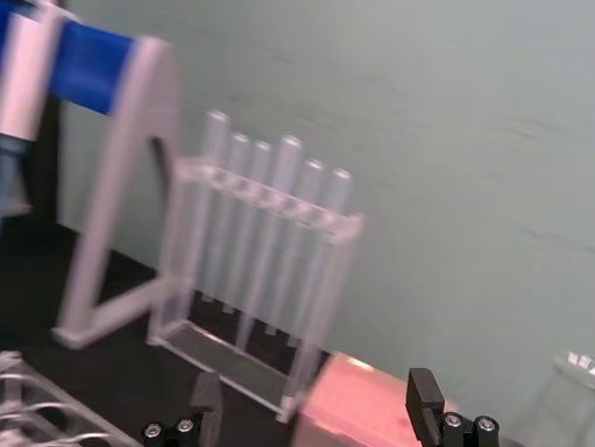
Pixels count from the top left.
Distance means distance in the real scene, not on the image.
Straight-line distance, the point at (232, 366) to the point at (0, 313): 23.2 centimeters.
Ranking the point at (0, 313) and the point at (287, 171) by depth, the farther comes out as the point at (0, 313).
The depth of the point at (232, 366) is 43.6 centimeters.
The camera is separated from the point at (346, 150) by 74.8 centimeters.
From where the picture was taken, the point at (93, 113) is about 90.8 centimeters away.
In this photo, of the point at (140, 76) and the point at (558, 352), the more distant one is the point at (558, 352).
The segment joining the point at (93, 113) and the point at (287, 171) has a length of 70.2 centimeters.
